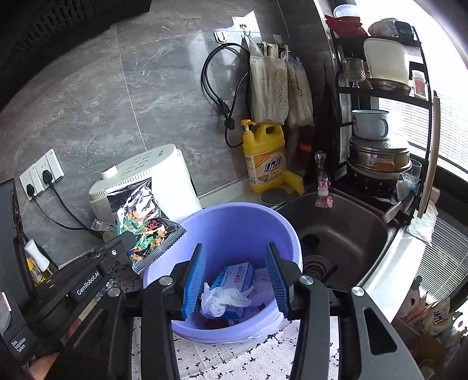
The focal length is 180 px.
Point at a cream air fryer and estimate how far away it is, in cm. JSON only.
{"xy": [163, 164], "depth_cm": 26.2}
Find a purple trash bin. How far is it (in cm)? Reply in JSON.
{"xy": [234, 232], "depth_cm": 28.8}
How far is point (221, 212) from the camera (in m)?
0.275
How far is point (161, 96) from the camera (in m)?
0.394
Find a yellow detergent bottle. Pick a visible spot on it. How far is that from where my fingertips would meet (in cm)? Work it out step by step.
Where the fingertips would meet: at (235, 249), depth ≈ 12.9 cm
Yellow detergent bottle: at (263, 149), depth ≈ 51.6 cm
Ahead = object depth - fingertip depth = 51.6 - 12.9 = 38.7 cm
Right of the fingertips ≈ 8.9 cm
Down from the fingertips ≈ -18.7 cm
Total distance = sqrt(ahead^2 + right^2 + down^2) = sqrt(38.7^2 + 8.9^2 + (-18.7)^2) = 43.9 cm
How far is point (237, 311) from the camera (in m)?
0.223
